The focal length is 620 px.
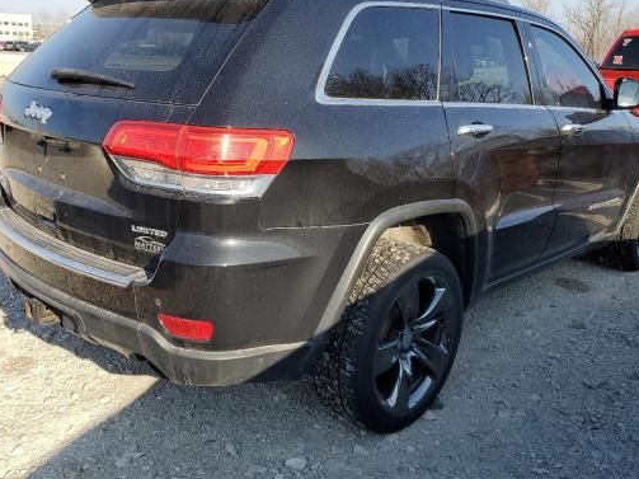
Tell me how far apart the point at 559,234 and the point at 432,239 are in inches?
48.0

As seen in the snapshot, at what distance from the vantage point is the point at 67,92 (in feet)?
7.89

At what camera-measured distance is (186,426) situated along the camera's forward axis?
276 centimetres

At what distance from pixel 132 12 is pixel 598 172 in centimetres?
300

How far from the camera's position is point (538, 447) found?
2.71m

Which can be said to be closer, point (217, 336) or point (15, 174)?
point (217, 336)

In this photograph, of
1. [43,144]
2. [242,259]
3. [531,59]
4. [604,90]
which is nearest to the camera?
[242,259]

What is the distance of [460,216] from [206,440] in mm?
1481

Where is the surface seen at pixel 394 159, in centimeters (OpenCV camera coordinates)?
(29, -31, 242)

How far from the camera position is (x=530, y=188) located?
3301mm

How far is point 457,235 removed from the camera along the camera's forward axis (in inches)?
115

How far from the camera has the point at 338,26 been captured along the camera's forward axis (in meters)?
2.32

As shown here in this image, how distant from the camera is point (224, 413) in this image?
2.87m

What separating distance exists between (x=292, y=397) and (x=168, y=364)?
38.1 inches

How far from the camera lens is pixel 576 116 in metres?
3.68

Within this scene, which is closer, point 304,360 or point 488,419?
point 304,360

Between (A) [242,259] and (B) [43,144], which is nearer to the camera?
(A) [242,259]

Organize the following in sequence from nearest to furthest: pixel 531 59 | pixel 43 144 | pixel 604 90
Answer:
pixel 43 144
pixel 531 59
pixel 604 90

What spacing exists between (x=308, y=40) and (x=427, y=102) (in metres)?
0.67

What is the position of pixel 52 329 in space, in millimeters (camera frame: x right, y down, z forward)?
(-1475, 497, 3510)

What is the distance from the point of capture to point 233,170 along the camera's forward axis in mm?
2018

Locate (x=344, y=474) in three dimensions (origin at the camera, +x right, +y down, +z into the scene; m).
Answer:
(0.10, 0.94, 2.53)

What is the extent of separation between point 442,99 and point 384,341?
1091mm
